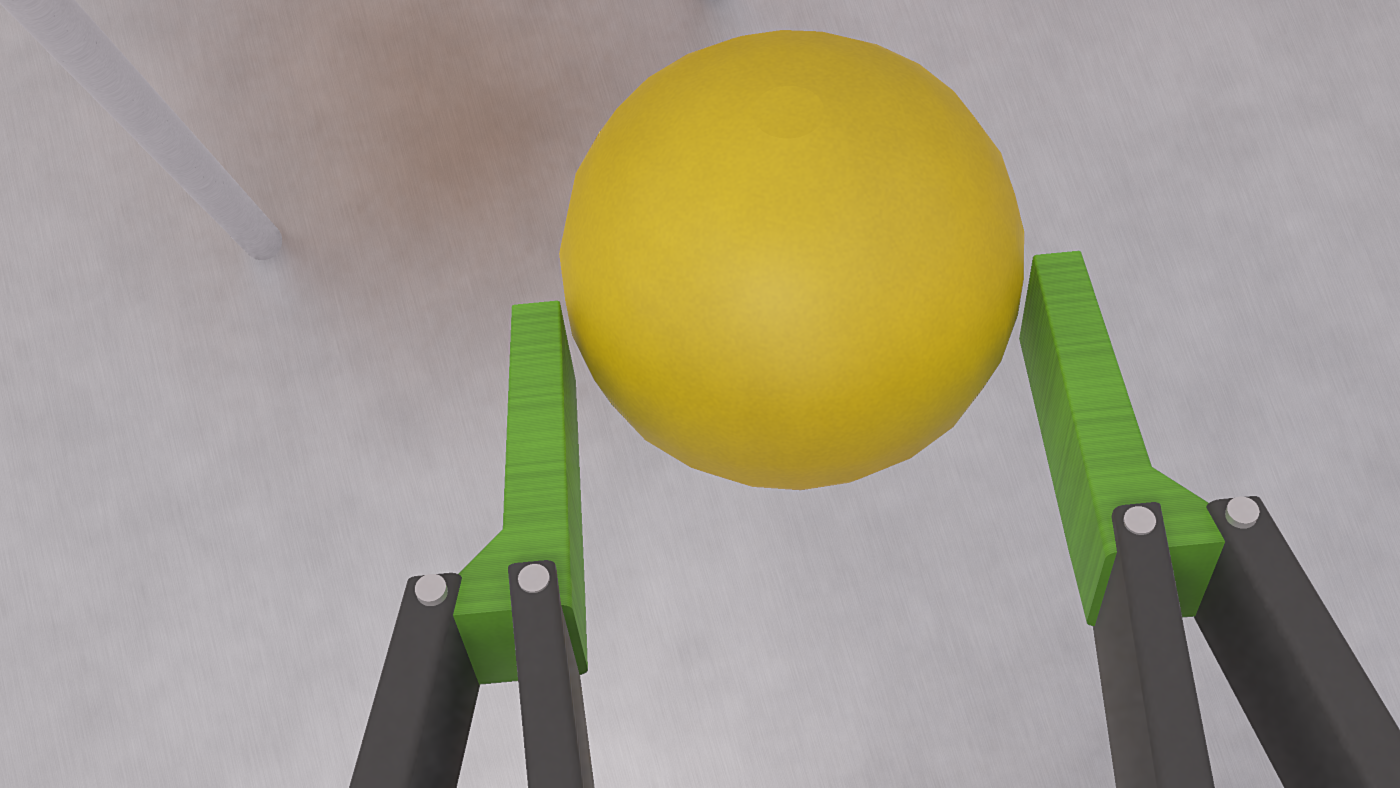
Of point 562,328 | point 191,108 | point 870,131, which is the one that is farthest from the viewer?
point 191,108

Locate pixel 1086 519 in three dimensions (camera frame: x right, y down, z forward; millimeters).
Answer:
(59, 19, 257)

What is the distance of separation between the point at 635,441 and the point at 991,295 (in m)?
0.922

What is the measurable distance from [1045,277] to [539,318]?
0.083 meters

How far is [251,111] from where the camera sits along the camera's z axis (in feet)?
4.072

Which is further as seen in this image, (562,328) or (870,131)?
(562,328)

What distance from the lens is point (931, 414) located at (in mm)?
269

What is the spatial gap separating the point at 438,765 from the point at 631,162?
96mm

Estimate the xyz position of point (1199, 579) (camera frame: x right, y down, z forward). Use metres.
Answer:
(0.075, 0.028, 0.255)

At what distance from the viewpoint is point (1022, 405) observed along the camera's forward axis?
1.179 meters

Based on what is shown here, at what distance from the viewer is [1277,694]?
24.2 centimetres

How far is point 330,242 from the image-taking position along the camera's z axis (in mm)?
1218

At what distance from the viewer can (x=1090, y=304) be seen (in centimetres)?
27.1

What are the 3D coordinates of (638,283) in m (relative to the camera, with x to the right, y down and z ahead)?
(-0.009, -0.017, 0.259)

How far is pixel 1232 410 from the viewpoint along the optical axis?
1175 mm

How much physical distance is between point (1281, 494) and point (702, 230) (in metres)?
0.996

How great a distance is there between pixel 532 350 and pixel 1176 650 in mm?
109

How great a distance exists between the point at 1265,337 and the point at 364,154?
656 millimetres

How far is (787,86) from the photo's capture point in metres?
0.262

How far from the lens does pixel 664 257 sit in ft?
0.841

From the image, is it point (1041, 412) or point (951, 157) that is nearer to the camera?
point (951, 157)

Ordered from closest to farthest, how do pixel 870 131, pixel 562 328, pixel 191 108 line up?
1. pixel 870 131
2. pixel 562 328
3. pixel 191 108

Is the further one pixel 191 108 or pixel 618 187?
pixel 191 108
